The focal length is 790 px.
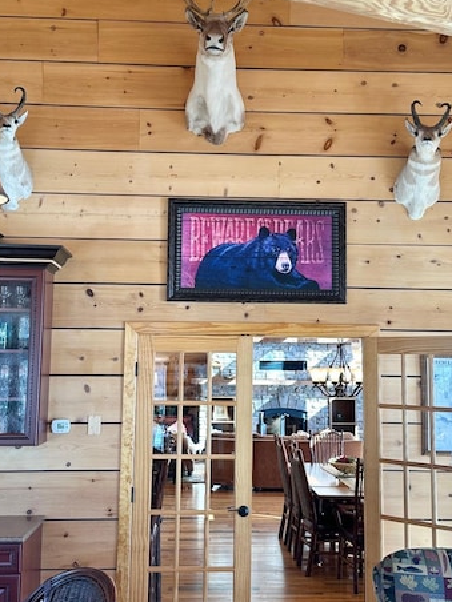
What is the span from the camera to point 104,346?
16.1 feet

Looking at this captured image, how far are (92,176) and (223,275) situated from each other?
1028 millimetres

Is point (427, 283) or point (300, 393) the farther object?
point (300, 393)

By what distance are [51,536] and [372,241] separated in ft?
8.75

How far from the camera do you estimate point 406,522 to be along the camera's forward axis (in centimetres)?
476

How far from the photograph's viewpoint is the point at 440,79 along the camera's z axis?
5.14m

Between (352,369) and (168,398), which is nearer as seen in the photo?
(168,398)

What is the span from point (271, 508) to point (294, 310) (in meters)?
6.13

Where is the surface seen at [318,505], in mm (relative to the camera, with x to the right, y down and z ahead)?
(793, 1758, 6840)

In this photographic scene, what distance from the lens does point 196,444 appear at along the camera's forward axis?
16.1 feet

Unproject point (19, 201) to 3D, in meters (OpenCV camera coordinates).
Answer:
(-1.27, -0.61, 4.89)

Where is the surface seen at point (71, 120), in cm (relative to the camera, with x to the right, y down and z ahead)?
(-97, -114, 499)

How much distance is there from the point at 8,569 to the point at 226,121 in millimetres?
2802

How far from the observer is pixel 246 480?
4890 millimetres

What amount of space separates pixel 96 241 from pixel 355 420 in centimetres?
916

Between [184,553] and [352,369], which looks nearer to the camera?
[184,553]

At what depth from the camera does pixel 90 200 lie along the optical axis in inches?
195

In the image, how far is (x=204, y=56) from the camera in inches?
177

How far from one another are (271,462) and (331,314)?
24.2ft

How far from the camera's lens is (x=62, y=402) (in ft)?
15.9

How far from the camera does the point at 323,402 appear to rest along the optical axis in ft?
45.7
